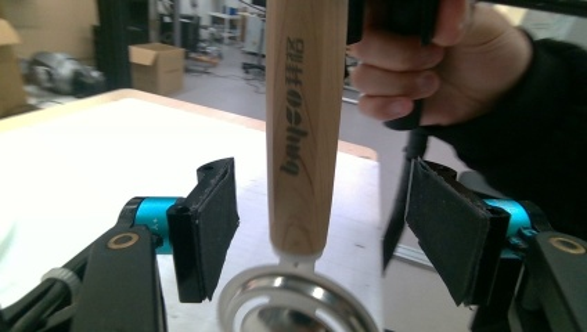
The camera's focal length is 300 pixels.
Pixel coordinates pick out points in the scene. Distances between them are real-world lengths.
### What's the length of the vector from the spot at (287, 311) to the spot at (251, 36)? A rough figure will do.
Straight line: 4.29 meters.

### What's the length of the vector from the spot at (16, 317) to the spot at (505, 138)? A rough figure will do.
Straight line: 0.24 meters.

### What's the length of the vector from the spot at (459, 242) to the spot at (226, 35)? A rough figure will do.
Straight line: 4.68 meters.

